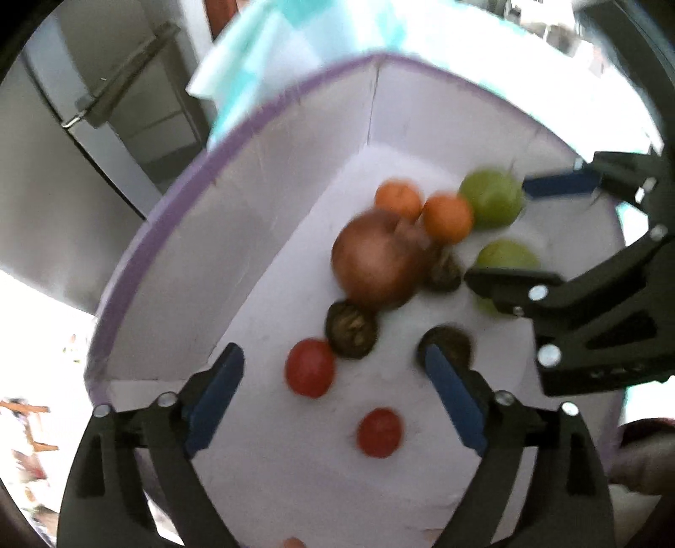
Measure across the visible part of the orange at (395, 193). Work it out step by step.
Physical size ~ 3.8 cm
Edge pixels: (378, 187), (422, 205)
Size in the image = sqrt((422 - 378)**2 + (205 - 187)**2) = 48 px
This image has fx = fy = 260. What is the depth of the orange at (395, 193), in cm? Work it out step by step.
Distance = focal length * physical size / size in the image = 260 * 3.8 / 48 = 20.6 cm
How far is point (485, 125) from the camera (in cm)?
17.3
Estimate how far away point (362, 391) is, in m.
0.175
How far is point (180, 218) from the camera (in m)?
0.102
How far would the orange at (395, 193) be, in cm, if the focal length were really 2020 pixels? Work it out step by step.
Distance = focal length * physical size / size in the image = 2020 * 3.8 / 48 = 159.9 cm
